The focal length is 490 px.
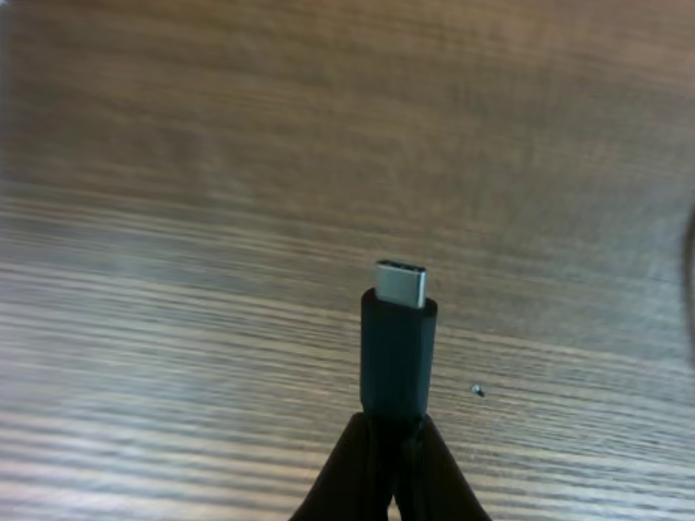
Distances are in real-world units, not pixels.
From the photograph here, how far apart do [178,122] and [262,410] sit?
9.1cm

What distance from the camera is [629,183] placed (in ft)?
0.466

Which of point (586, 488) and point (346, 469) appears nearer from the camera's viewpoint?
point (346, 469)

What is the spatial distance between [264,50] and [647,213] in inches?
4.97

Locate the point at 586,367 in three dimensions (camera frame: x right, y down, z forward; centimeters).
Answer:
(7.7, 3.4, 14.9)

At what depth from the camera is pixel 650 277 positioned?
0.475ft

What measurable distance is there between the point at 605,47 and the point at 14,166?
179mm

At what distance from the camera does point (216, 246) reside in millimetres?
150

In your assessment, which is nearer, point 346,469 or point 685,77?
point 346,469

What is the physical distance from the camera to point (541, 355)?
14.9cm

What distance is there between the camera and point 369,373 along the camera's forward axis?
3.31 inches

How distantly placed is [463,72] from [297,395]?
0.364ft

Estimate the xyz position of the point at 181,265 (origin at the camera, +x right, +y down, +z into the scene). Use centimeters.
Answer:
(-4.9, 0.2, 15.2)

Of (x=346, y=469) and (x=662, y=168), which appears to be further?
(x=662, y=168)

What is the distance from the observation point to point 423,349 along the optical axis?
82 mm

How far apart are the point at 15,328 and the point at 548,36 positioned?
0.602 ft

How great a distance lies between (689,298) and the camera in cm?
14.5

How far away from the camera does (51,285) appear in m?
0.154

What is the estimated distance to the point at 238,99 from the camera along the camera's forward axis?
0.145m

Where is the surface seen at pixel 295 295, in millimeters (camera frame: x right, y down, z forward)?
(-15, 11, 151)

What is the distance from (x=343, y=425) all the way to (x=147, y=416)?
0.061 metres
